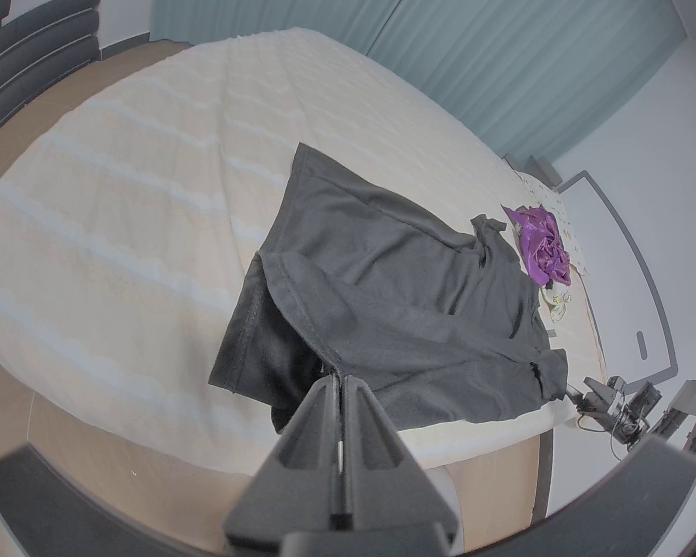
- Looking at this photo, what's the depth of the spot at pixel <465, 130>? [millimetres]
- 977 millimetres
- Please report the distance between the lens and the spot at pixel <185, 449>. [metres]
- 0.106 metres
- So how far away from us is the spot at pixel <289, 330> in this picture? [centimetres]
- 15.4 centimetres
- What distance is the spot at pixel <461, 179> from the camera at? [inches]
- 20.4 inches
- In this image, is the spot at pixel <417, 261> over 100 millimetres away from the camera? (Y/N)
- Y
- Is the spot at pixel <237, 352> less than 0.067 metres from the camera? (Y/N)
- N
